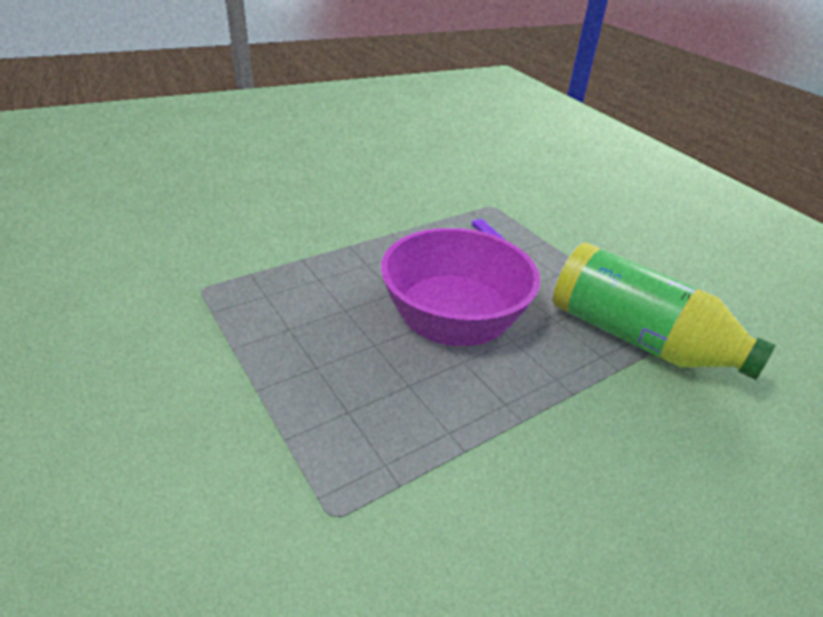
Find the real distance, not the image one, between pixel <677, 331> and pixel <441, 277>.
8.2 inches
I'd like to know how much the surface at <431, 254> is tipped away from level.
68 degrees
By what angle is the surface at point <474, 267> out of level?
65 degrees
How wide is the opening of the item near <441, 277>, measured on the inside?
4.8 inches
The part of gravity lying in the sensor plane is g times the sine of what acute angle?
51 degrees
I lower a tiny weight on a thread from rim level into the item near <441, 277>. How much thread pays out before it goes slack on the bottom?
1.6 inches
